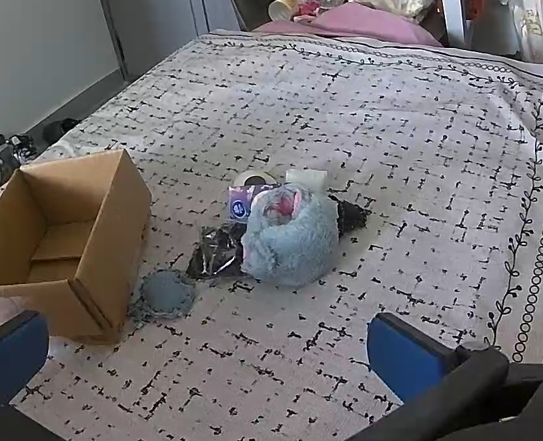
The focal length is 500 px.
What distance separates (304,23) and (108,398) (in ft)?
2.804

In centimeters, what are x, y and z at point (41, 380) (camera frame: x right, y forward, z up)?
(-21.4, 42.1, -15.6)

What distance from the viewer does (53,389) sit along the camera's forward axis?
1.346 feet

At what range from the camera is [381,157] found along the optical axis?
59.1 cm

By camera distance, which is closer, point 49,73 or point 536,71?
point 536,71

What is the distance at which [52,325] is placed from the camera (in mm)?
421

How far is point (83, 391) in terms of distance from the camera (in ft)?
1.327

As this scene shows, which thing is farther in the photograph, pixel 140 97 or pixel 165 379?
pixel 140 97

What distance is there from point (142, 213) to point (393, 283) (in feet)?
0.906

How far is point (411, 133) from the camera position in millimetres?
616

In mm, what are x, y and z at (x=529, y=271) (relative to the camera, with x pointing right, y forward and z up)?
(256, 445, -52)

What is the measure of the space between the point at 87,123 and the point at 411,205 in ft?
1.784

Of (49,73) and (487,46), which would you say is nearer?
(487,46)

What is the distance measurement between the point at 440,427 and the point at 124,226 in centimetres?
45.7

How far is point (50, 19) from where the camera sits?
5.213 ft

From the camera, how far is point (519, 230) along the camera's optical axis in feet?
1.564

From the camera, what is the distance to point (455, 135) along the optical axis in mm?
605

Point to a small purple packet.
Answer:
[242, 204]
